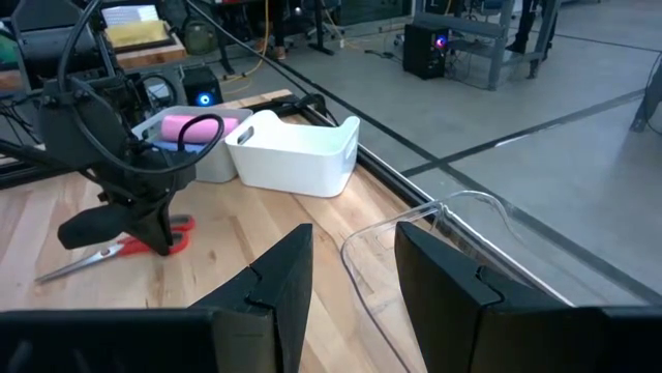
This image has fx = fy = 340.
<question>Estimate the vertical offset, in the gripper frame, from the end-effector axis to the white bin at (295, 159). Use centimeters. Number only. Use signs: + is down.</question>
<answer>8.2</answer>
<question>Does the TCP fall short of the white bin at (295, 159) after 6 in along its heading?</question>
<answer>yes</answer>
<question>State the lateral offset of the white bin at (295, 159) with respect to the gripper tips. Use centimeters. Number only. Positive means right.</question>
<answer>-6.1</answer>
